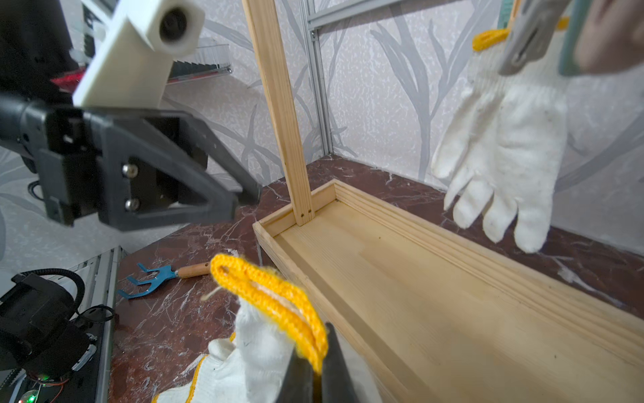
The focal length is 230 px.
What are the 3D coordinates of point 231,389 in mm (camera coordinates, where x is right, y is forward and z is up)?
(-91, 248, -190)

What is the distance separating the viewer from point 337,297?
367 millimetres

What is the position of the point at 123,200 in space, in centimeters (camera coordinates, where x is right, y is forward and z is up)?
(-11.7, 13.8, 0.1)

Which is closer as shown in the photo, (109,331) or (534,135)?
(534,135)

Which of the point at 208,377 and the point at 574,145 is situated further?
the point at 574,145

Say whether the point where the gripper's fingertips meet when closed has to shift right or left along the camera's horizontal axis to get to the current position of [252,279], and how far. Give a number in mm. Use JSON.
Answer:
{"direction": "left", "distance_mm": 26}

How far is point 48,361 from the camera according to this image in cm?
31.8

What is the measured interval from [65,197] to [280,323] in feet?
0.47

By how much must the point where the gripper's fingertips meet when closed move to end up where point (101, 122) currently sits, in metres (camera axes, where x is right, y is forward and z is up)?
(-0.116, 0.027, 0.091)

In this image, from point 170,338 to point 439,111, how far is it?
679 mm

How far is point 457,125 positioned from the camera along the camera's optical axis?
0.25 m

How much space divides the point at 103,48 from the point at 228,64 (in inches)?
18.90

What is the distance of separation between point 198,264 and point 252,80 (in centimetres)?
50.8

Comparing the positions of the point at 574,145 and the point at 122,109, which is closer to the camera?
the point at 122,109

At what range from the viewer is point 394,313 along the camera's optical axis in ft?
1.08

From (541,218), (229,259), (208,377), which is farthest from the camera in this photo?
(208,377)

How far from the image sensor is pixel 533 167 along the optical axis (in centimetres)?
20.4

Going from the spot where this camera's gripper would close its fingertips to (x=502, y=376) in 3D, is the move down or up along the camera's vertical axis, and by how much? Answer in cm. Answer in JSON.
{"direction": "down", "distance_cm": 13.1}

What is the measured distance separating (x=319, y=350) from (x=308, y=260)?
1.230ft

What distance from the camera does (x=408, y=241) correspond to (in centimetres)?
43.4

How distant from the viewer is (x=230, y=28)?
1.986 ft

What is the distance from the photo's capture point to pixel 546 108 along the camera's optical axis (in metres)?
0.18

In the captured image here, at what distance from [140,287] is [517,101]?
65.4cm

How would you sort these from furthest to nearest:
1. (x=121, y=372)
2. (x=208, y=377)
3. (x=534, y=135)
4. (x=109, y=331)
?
1. (x=109, y=331)
2. (x=121, y=372)
3. (x=208, y=377)
4. (x=534, y=135)

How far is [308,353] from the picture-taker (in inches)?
2.86

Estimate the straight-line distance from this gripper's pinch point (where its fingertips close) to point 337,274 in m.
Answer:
0.32

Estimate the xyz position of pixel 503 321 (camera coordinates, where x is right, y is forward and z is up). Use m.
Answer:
(0.248, 0.297, -0.145)
